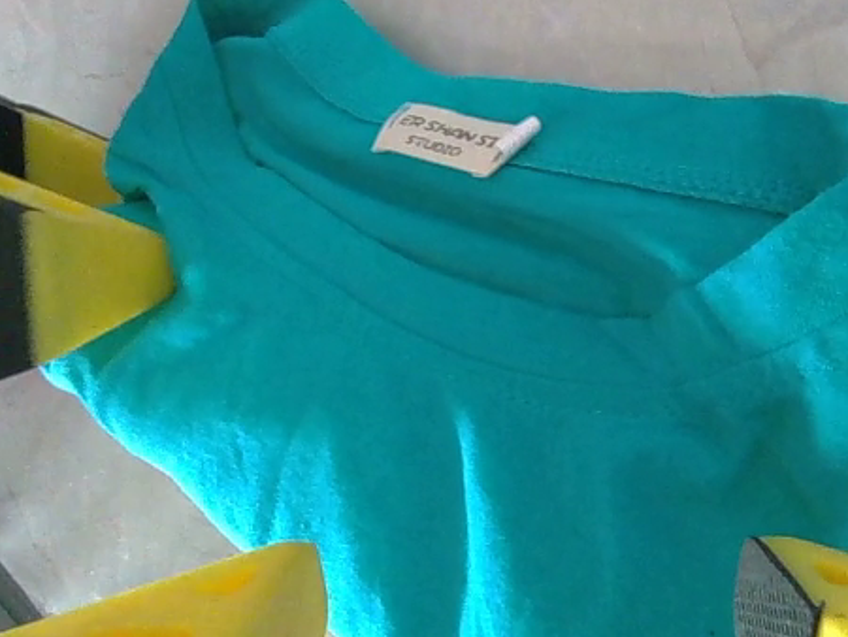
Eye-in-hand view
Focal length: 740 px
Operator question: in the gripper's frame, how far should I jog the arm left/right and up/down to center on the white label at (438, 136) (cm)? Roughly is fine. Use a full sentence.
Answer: The in-plane displacement from the gripper axis to the white label at (438, 136) amounts to 2 centimetres to the left and 3 centimetres up.
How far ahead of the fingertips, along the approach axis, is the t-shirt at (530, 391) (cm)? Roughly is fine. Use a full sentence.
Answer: The approach-axis offset between the TCP and the t-shirt at (530, 391) is 6 centimetres.
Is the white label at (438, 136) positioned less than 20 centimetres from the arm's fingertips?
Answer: yes
